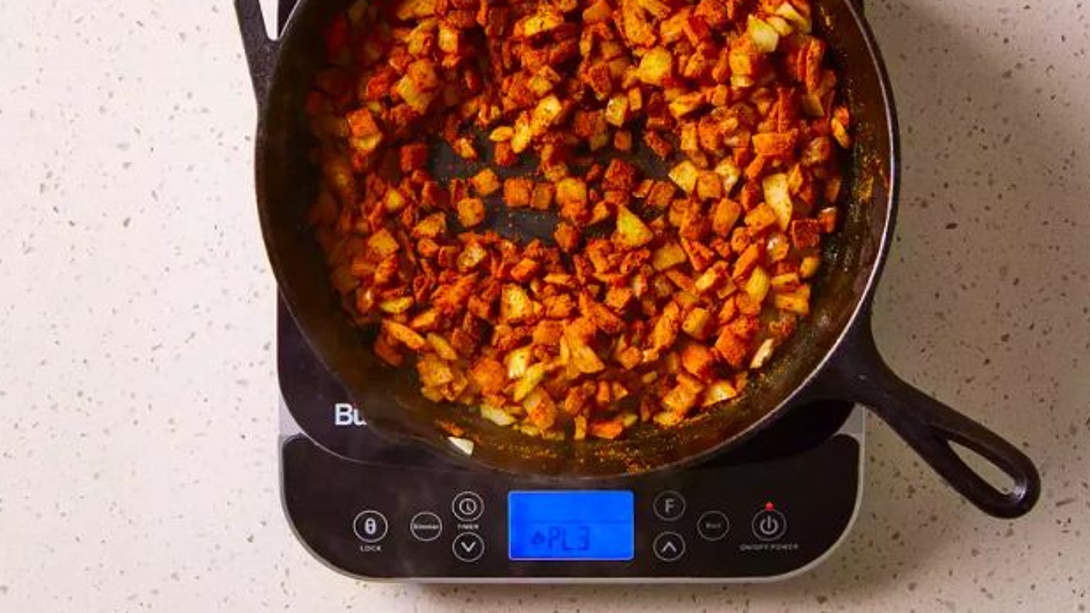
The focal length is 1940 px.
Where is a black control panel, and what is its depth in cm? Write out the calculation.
Position in the image: (481, 525)
Edges: (291, 520), (851, 515)
Size in the image = √((851 − 291)² + (520 − 515)²) = 560 px
Physical size ≈ 28.4 cm
Depth = focal length × physical size / size in the image = 1940 × 28.4 / 560 = 98.4 cm
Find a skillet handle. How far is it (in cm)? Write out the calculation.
Position in the image: (930, 427)
Edges: (835, 356), (1032, 506)
Size in the image = √((1032 − 835)² + (506 − 356)²) = 248 px
Physical size ≈ 11.5 cm
Depth = focal length × physical size / size in the image = 1940 × 11.5 / 248 = 90.0 cm
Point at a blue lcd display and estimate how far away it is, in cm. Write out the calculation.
Position in the image: (571, 525)
Edges: (509, 525), (631, 524)
Size in the image = √((631 − 509)² + (525 − 524)²) = 122 px
Physical size ≈ 6.2 cm
Depth = focal length × physical size / size in the image = 1940 × 6.2 / 122 = 98.6 cm
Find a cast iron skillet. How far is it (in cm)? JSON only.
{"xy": [835, 288], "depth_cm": 99.3}
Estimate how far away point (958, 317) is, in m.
1.02
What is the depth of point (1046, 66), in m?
1.03
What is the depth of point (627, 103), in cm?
98.8
